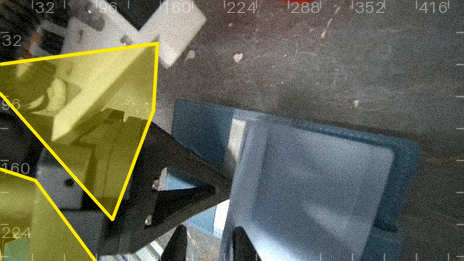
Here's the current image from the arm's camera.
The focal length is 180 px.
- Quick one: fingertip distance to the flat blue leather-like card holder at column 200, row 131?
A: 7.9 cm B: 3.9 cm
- A
